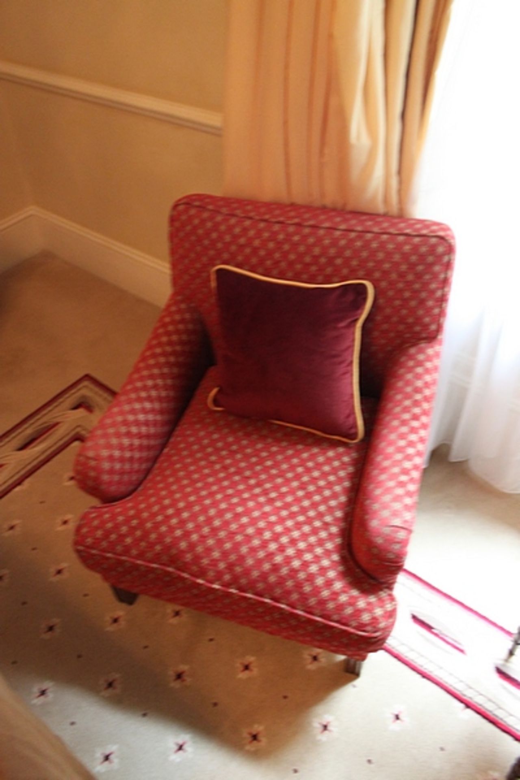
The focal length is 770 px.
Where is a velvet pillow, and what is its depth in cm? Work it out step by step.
Location: (291, 351)
Endpoints: (221, 265), (359, 438)
Size in pixels = √((359 − 221)² + (438 − 265)²) = 221 px
True size ≈ 51.5 cm
Depth = focal length × true size / size in pixels = 770 × 51.5 / 221 = 179.4 cm
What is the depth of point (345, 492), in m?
1.736
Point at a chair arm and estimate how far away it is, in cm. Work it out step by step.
Location: (394, 465)
Endpoints: (373, 577), (423, 343)
Size in pixels = √((423 − 373)² + (577 − 343)²) = 239 px
True size ≈ 51.3 cm
Depth = focal length × true size / size in pixels = 770 × 51.3 / 239 = 165.3 cm
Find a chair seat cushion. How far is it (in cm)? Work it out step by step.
Location: (246, 529)
Endpoints: (92, 508), (391, 593)
Size in pixels = √((391 − 92)² + (593 − 508)²) = 311 px
True size ≈ 68.9 cm
Depth = focal length × true size / size in pixels = 770 × 68.9 / 311 = 170.6 cm
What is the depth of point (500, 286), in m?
1.930
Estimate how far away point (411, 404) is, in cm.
172.1
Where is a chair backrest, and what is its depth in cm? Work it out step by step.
Location: (322, 261)
Endpoints: (170, 225), (446, 293)
Size in pixels = √((446 − 170)² + (293 − 225)²) = 284 px
True size ≈ 67.6 cm
Depth = focal length × true size / size in pixels = 770 × 67.6 / 284 = 183.3 cm
